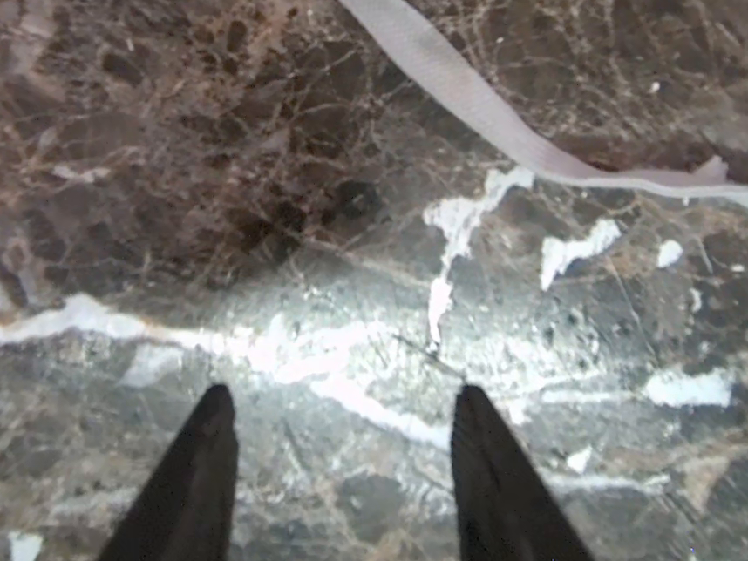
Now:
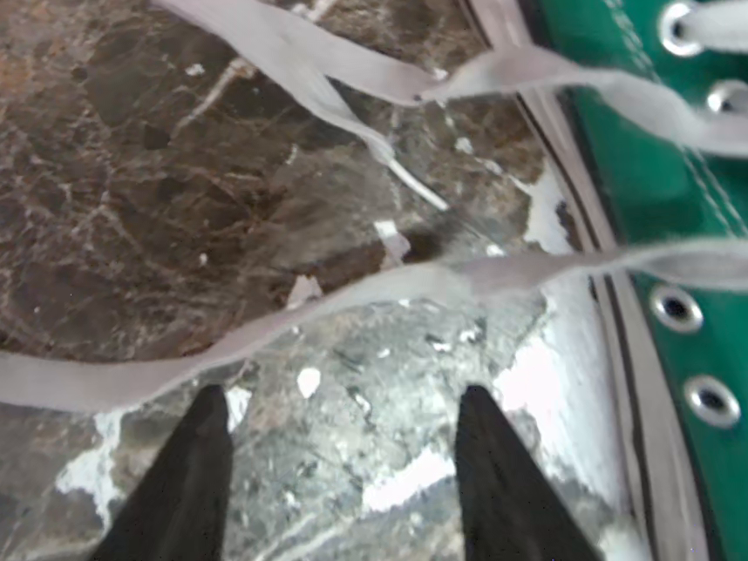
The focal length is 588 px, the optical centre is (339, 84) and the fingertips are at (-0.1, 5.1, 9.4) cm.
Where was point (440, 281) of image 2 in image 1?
out of view
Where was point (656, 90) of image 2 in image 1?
out of view
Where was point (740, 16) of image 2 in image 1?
out of view
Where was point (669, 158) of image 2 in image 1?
out of view
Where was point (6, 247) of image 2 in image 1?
out of view
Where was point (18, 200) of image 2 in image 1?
out of view
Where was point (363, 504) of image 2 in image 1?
[646, 388]
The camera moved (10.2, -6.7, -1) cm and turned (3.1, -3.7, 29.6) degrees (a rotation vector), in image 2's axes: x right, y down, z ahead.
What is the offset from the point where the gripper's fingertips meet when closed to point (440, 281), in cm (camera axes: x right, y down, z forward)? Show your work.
Match in image 1: out of view, so can't triangulate
Estimated depth ≈ 13.6 cm
Right of the camera ≈ 2.4 cm
Down from the camera ≈ 4.3 cm
Offset = (right, down, depth) − fingertips = (2.4, 4.3, 13.6) − (-0.1, 5.1, 9.4) = (2.5, -0.8, 4.2) cm
Between the fingers? no
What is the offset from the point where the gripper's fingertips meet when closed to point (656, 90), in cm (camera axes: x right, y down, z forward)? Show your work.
Match in image 1: out of view, so can't triangulate
Estimated depth ≈ 9.5 cm
Right of the camera = (x − centre x) × depth / focal length = (656 − 339) × 9.5 / 588 = 5.1 cm
Down from the camera = (y − centre y) × depth / focal length = (90 − 84) × 9.5 / 588 = 0.1 cm
Offset = (right, down, depth) − fingertips = (5.1, 0.1, 9.5) − (-0.1, 5.1, 9.4) = (5.2, -5.0, 0.1) cm
Between the fingers? no
